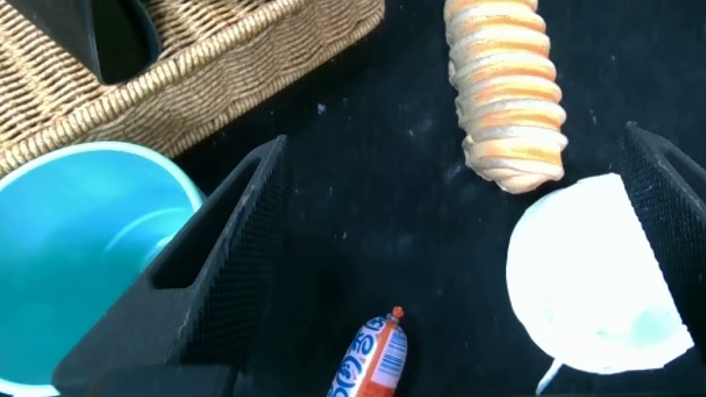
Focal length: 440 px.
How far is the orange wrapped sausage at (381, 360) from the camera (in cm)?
20.1
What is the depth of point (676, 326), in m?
0.24
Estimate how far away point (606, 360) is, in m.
0.23
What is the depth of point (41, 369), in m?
0.14
